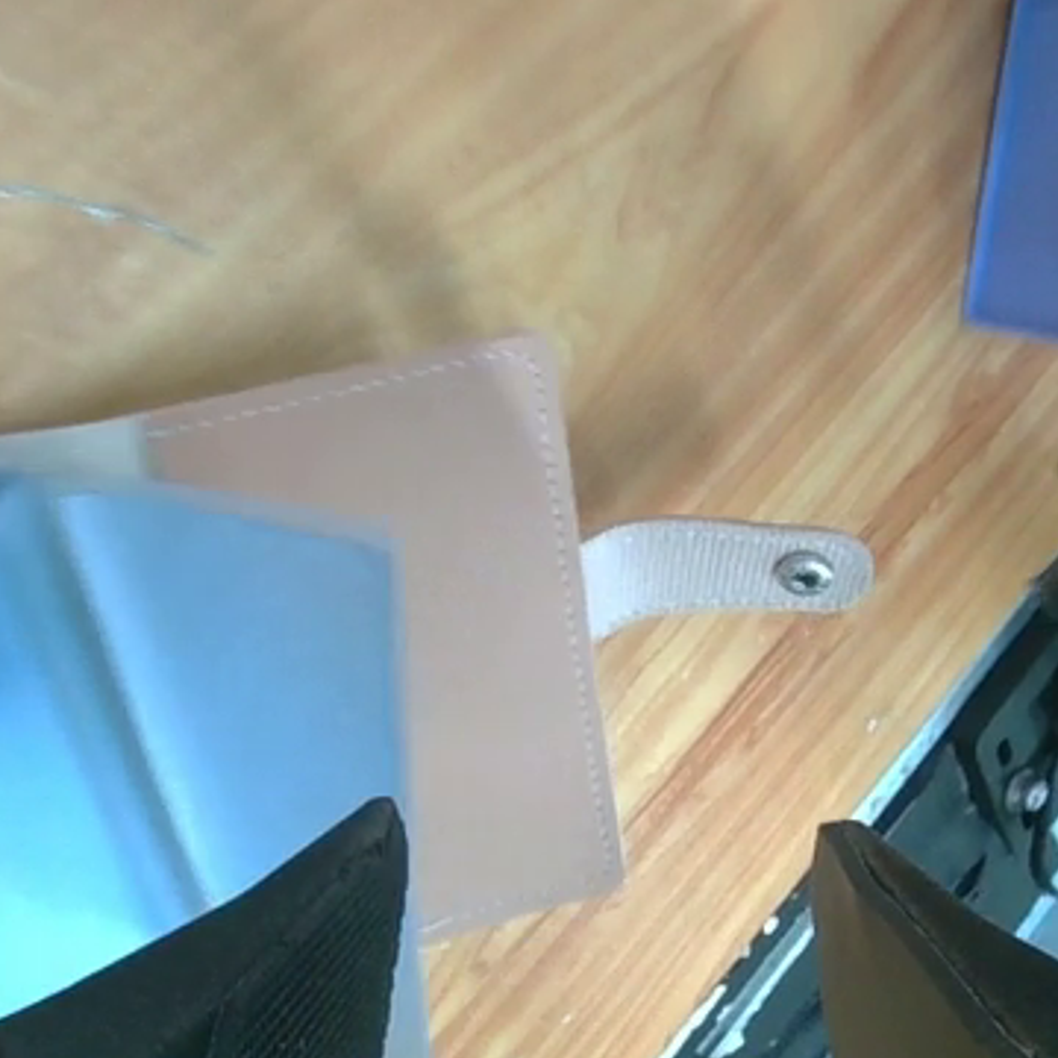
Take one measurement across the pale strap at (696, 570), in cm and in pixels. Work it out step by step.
True size ~ 4.9 cm
Opposite edges: (587, 583), (867, 552)
Apparent size = sqrt((867 - 587)**2 + (583 - 552)**2) = 282 px
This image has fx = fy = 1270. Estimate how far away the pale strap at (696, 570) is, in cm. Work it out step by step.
Distance from the camera = focal length * true size / apparent size = 1270 * 4.9 / 282 = 22.1 cm
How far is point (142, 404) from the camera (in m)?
0.184
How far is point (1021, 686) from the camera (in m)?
0.367
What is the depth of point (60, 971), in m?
0.200
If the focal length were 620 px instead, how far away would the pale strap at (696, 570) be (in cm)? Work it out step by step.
Distance from the camera = focal length * true size / apparent size = 620 * 4.9 / 282 = 10.8 cm
